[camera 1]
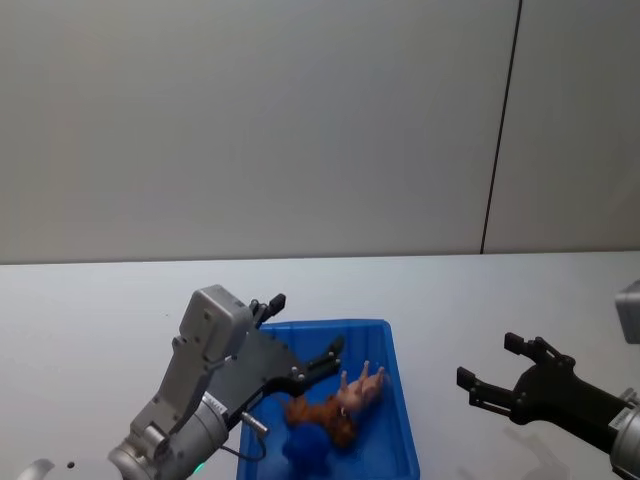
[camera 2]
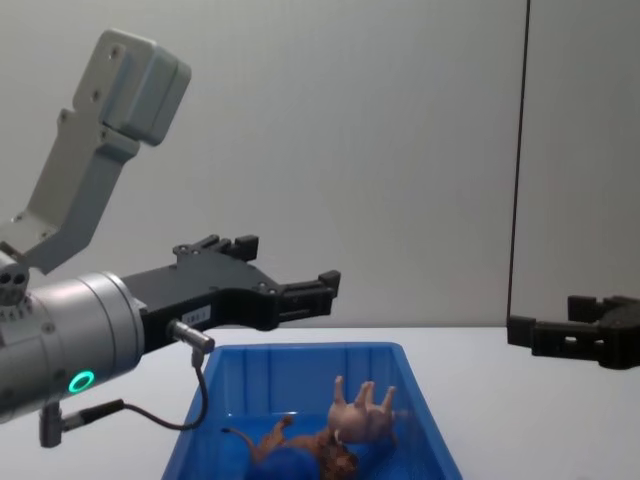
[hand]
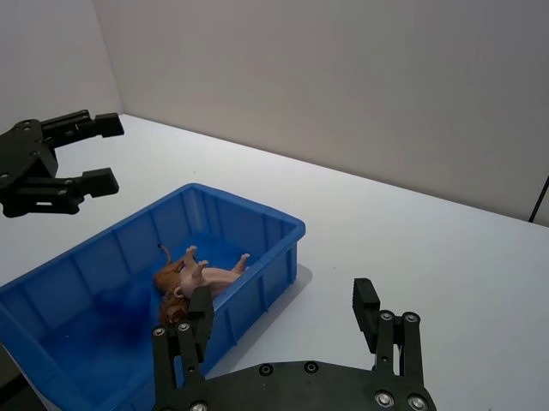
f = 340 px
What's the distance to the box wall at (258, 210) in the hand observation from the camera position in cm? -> 37.4 centimeters
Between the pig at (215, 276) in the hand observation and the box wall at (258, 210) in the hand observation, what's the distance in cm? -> 9.0 centimeters
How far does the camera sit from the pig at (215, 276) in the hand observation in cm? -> 32.3 centimeters
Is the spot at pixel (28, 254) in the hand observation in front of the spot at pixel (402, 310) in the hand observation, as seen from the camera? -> no
